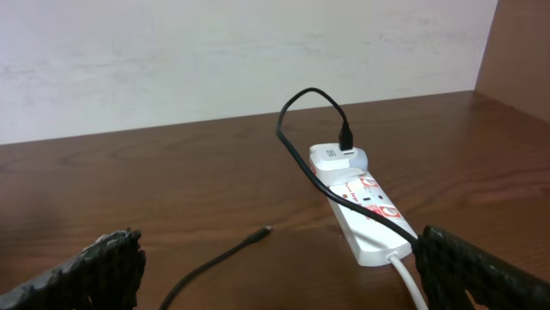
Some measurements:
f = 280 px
Question: Side offset from my fingertips to the black plug near (346, 136) in cm?
Answer: 8.8 cm to the right

Question: Still short of the black plug near (346, 136) after the jaws advance 20 cm straight ahead?
Answer: Yes

